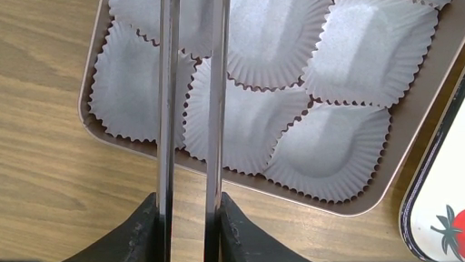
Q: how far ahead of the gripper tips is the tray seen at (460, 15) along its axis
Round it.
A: ~4 in
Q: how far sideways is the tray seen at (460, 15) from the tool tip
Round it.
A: right 6 in
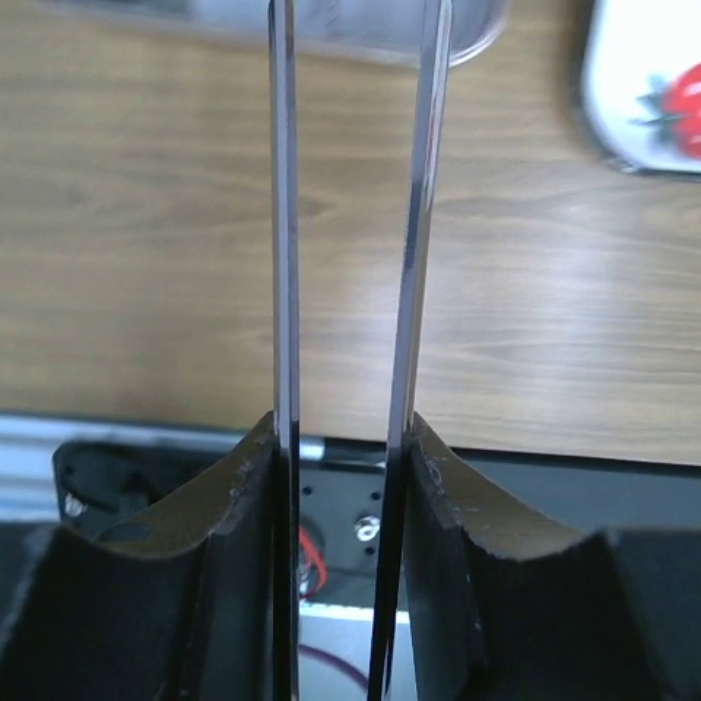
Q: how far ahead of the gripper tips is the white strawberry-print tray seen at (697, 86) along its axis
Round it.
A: ~7 in
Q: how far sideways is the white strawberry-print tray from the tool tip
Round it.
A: right 6 in
